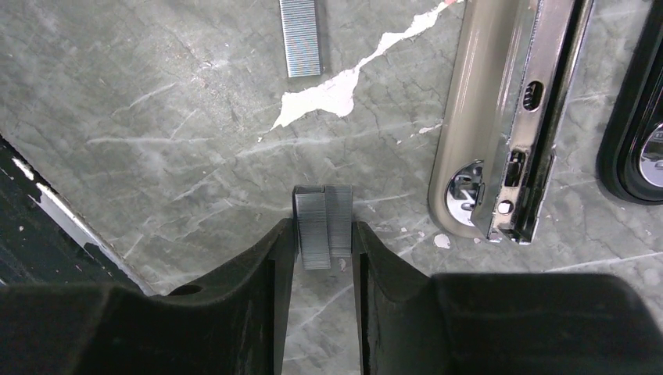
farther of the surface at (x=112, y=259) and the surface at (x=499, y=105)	the surface at (x=112, y=259)
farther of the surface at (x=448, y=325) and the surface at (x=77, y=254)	the surface at (x=77, y=254)
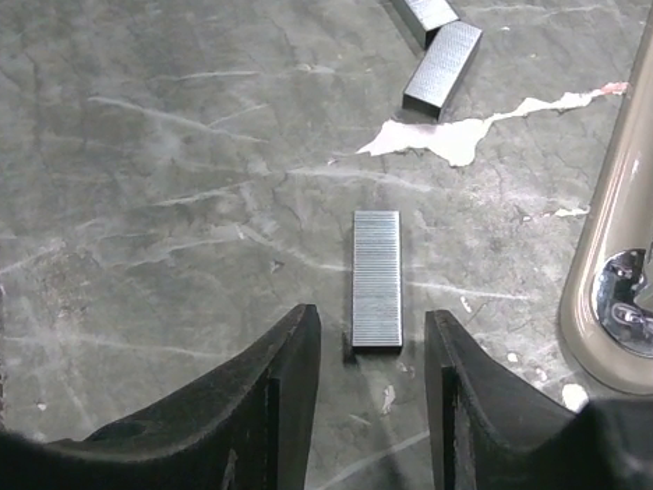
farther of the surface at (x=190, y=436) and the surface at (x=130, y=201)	the surface at (x=130, y=201)
